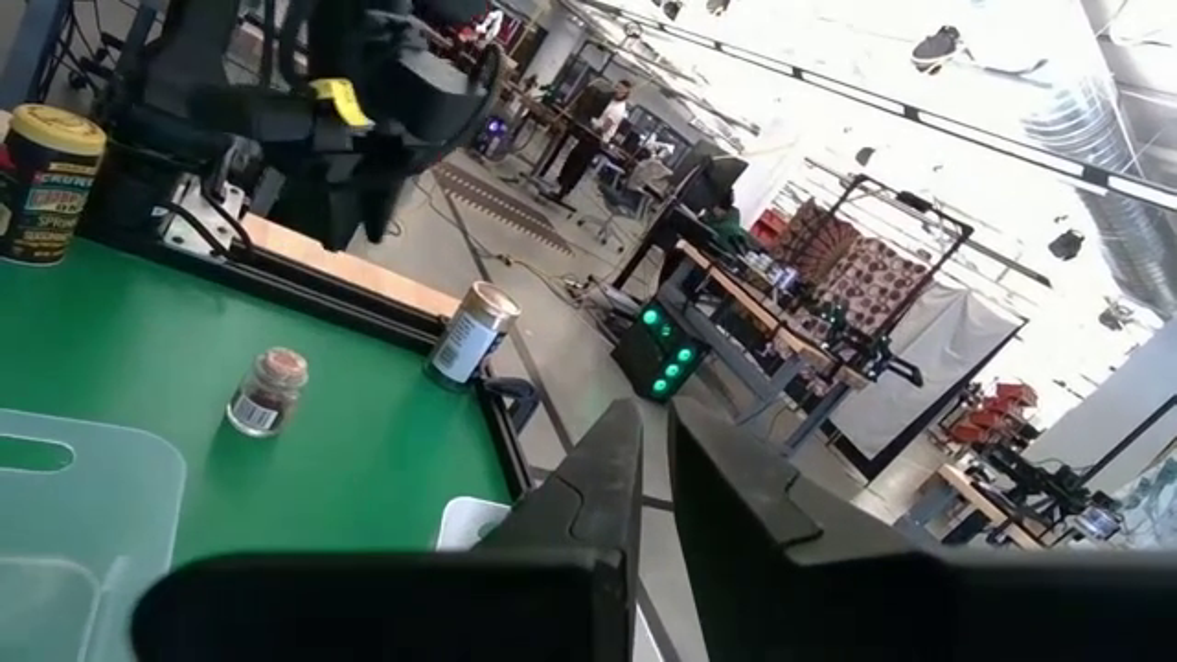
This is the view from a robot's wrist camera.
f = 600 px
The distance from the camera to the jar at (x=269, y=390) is 426 mm.
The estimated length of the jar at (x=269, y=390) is 69 mm.
